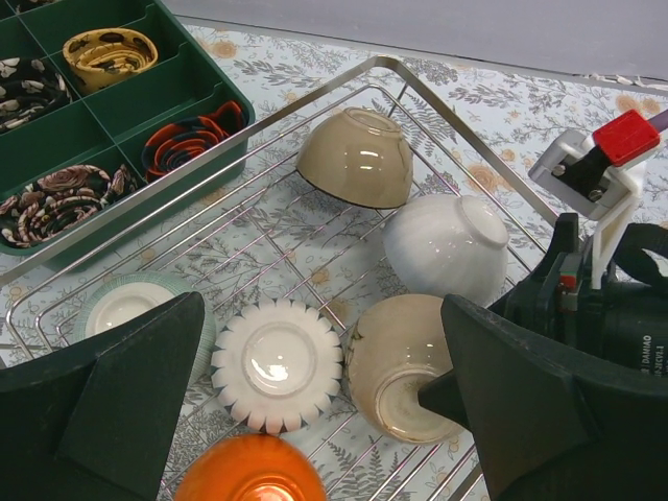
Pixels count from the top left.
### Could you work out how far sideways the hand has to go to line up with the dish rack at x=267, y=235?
left by 2.2 inches

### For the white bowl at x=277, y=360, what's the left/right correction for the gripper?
left by 1.4 inches

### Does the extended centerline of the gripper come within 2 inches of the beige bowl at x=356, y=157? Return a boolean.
false

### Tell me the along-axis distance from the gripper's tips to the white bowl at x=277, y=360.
2.1 inches

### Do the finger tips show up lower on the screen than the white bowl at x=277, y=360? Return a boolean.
false

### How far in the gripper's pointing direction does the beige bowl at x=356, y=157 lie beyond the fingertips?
7.8 inches

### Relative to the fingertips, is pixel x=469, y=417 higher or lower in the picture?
lower

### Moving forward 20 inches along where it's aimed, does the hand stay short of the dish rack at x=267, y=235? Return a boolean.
false

